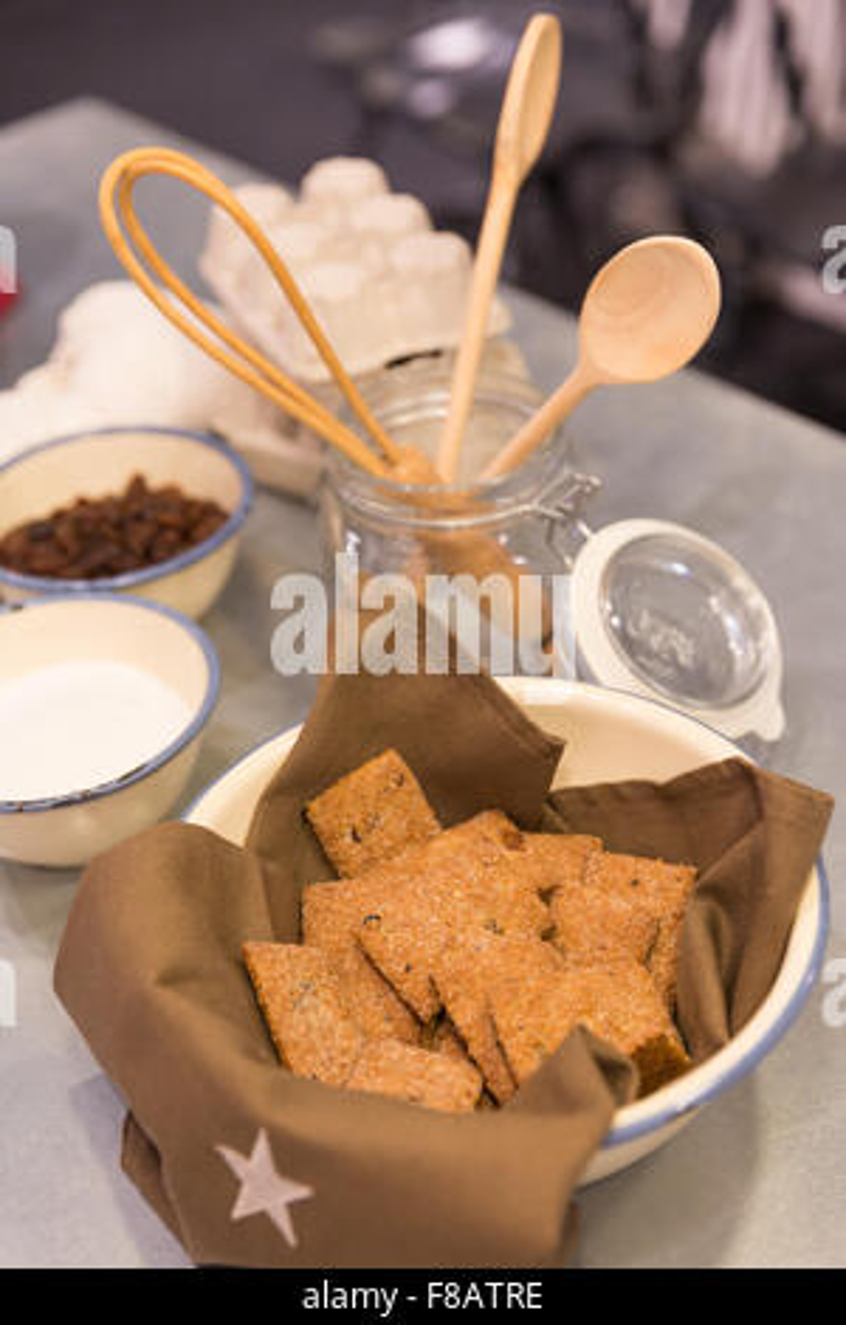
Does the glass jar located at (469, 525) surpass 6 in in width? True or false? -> false
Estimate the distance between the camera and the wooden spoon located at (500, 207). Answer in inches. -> 33.2 in
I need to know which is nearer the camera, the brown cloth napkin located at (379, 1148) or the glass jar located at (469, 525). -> the brown cloth napkin
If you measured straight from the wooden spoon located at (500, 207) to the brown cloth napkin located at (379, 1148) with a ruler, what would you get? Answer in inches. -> 15.5 in
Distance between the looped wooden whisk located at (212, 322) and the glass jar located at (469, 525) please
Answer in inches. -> 4.7 in
